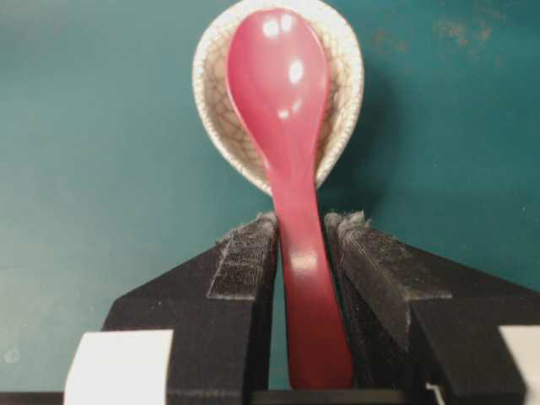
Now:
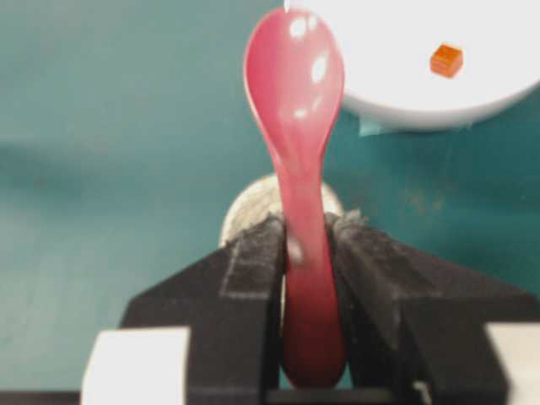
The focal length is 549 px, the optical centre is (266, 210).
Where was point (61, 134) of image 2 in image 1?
out of view
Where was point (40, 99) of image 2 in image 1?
out of view
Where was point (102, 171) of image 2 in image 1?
[44, 30]
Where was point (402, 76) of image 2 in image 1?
out of view
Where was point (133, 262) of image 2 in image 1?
[90, 134]
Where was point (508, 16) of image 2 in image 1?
out of view
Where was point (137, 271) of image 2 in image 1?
[96, 144]
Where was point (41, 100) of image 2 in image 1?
out of view
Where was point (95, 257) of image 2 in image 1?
[40, 132]
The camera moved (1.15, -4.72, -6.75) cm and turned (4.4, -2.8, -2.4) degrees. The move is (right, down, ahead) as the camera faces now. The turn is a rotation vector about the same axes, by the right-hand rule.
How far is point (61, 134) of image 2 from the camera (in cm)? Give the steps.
Match in image 1: out of view, so can't triangulate
Estimated depth ~ 37.2 cm
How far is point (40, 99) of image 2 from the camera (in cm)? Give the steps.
Match in image 1: out of view, so can't triangulate
Estimated depth ~ 39.4 cm
